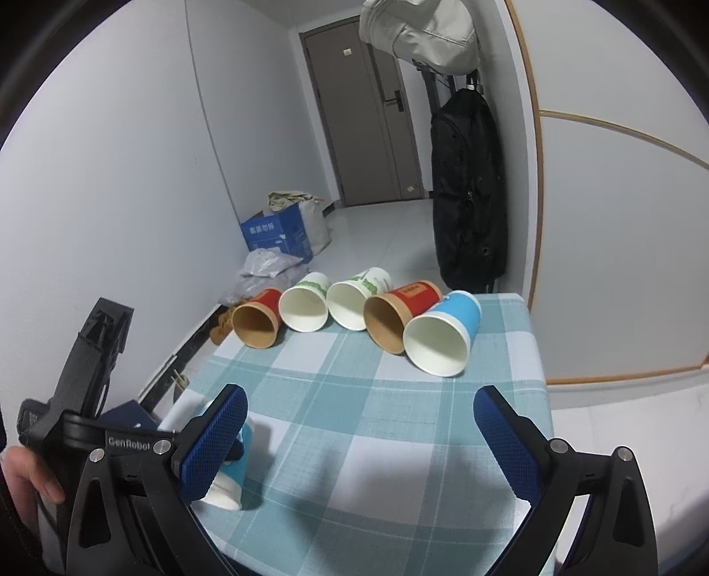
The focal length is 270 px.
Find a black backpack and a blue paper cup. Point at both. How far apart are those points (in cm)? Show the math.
Black backpack: at (469, 173), depth ≈ 44.3 cm
Blue paper cup: at (439, 339), depth ≈ 27.6 cm
Gap across the image ≈ 31.1 cm
Depth gap = 44.3 − 27.6 = 16.7 cm
Straight-line distance = √(gap across the image² + depth gap²) = √(31.1² + 16.7²) = 35.3 cm
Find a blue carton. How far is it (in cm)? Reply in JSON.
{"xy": [284, 231], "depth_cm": 142.4}
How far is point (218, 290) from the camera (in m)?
1.308
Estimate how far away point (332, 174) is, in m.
2.516
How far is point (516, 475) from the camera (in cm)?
6.5
